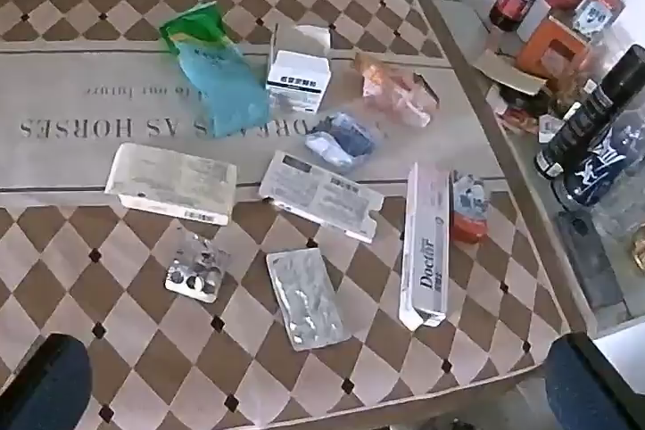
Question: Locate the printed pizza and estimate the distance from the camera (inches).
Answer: Printed pizza not visible

